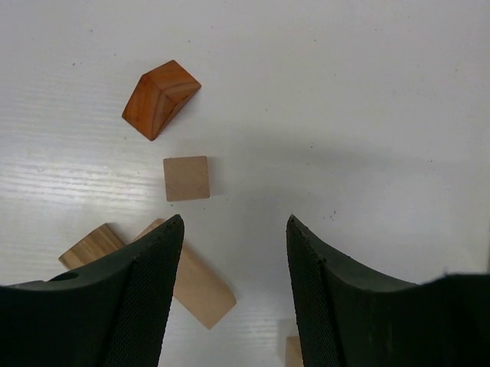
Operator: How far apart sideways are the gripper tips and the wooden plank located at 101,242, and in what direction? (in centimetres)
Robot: Left 8.9 centimeters
